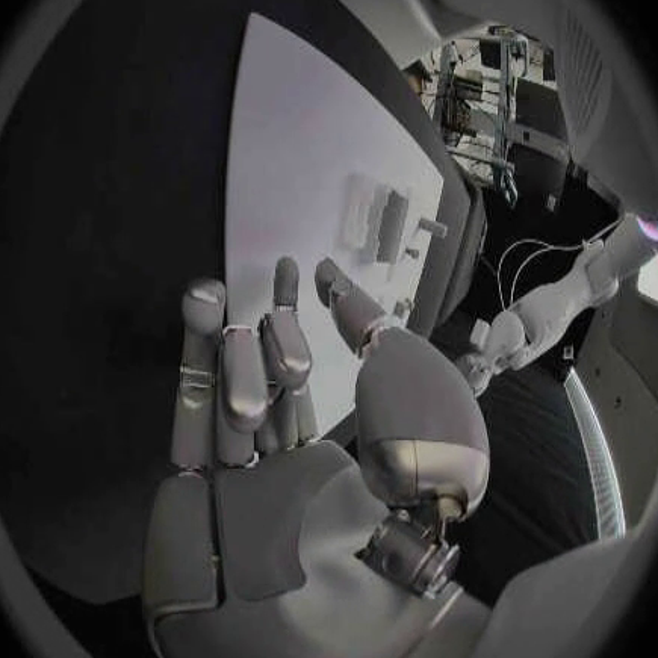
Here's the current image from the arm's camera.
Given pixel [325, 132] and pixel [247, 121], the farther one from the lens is pixel [325, 132].
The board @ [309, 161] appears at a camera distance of 0.128 m.
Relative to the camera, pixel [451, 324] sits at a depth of 1.905 m.
